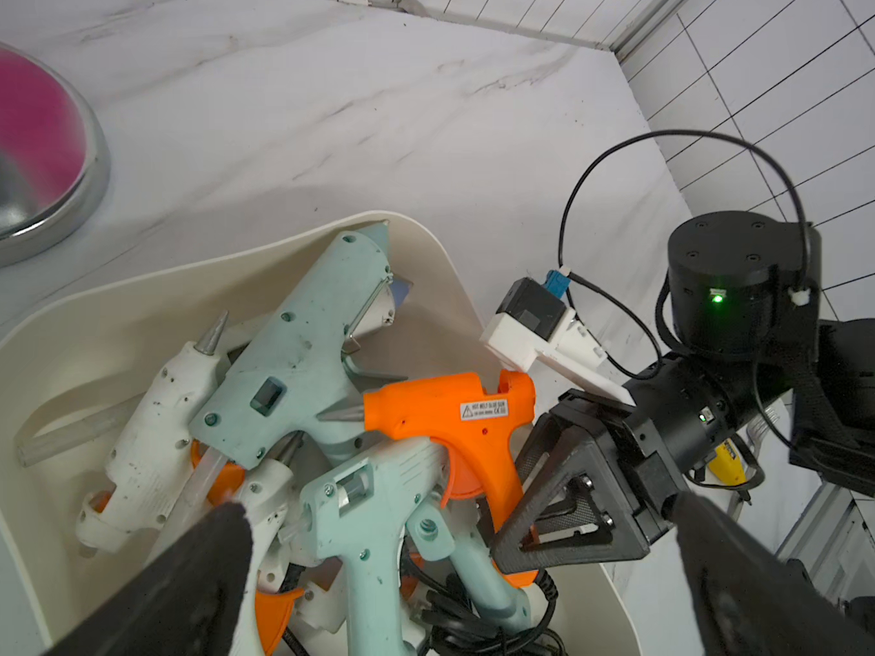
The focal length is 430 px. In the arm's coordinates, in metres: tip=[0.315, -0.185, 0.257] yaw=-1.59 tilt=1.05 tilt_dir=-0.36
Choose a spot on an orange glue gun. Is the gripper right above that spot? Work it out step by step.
Orange glue gun: at (454, 418)
Going straight down, the gripper lands at: (289, 517)
Gap right in the image ~ 0.066 m
Gap up in the image ~ 0.043 m
Image right, in the arm's axes = (cos(yaw), sin(yaw)) = (cos(-1.59), sin(-1.59)) = (-0.019, -1.000)
Image up, in the arm's axes = (-sin(yaw), cos(yaw)) = (1.000, -0.019)
Move = gap right * image right + gap up * image up = 0.066 * (-0.019, -1.000) + 0.043 * (1.000, -0.019) = (0.042, -0.067) m
Target = tip + move = (0.315, -0.185) + (0.042, -0.067) = (0.357, -0.252) m
Distance to move = sqrt(0.042**2 + (-0.067)**2) = 0.079 m
Lined up (within 0.02 m)? 0.079 >= 0.02, so no
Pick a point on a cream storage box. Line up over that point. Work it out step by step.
Cream storage box: at (11, 351)
Going straight down, the gripper lands at: (289, 517)
Gap right in the image ~ -0.129 m
Gap up in the image ~ 0.063 m
Image right, in the arm's axes = (cos(yaw), sin(yaw)) = (cos(-1.59), sin(-1.59)) = (-0.019, -1.000)
Image up, in the arm's axes = (-sin(yaw), cos(yaw)) = (1.000, -0.019)
Move = gap right * image right + gap up * image up = -0.129 * (-0.019, -1.000) + 0.063 * (1.000, -0.019) = (0.065, 0.128) m
Target = tip + move = (0.315, -0.185) + (0.065, 0.128) = (0.380, -0.057) m
Distance to move = sqrt(0.065**2 + 0.128**2) = 0.144 m
Lined up to begin with (within 0.02 m)? 0.144 >= 0.02, so no
